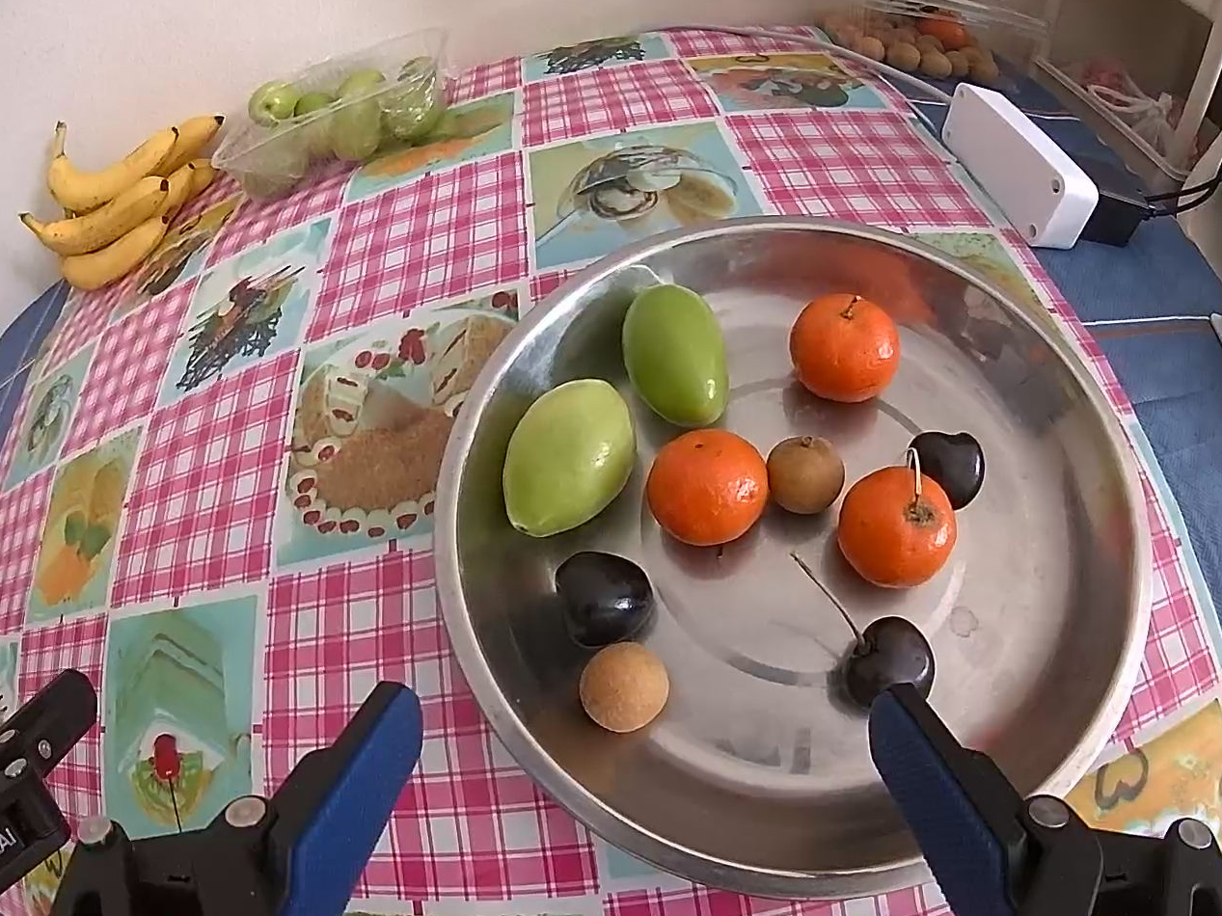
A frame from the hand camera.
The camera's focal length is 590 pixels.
Input: Held up as a printed transparency and seen from its reverse side, which side of the small brown fruit located at (807, 475) would the dark cherry located at (604, 593) be on, left or right?
(a) right
(b) left
Output: a
Input: To slide the dark cherry located at (604, 593) toward the small brown fruit located at (807, 475), which way should I push it, right or left, from the camera's view?
(a) left
(b) right
Output: b
